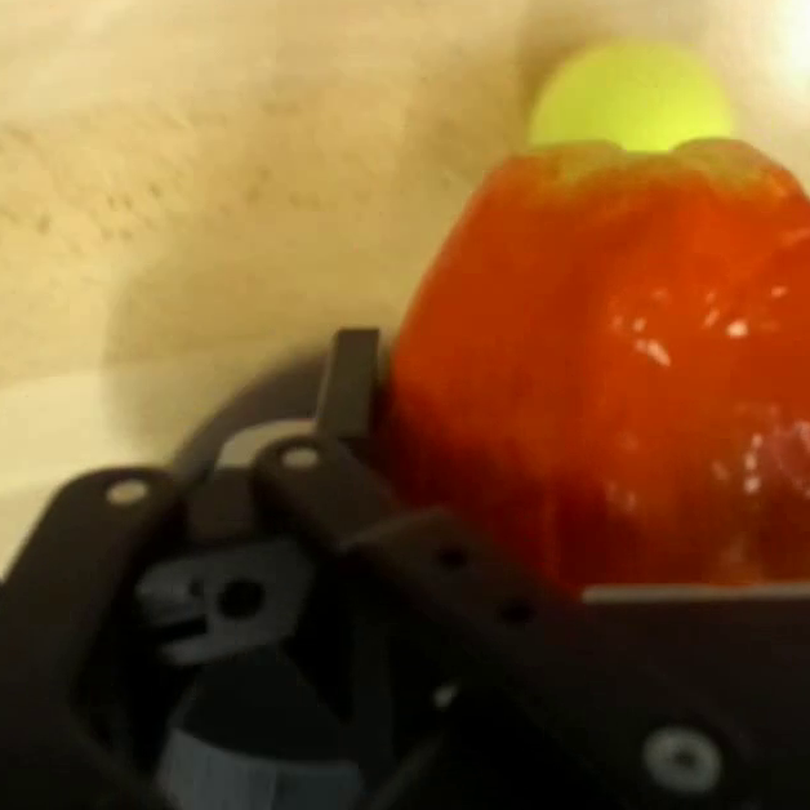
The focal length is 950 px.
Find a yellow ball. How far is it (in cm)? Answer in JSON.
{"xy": [631, 96], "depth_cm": 26.1}
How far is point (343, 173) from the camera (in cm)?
28.9
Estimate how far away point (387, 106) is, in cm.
28.1
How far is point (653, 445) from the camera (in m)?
0.118
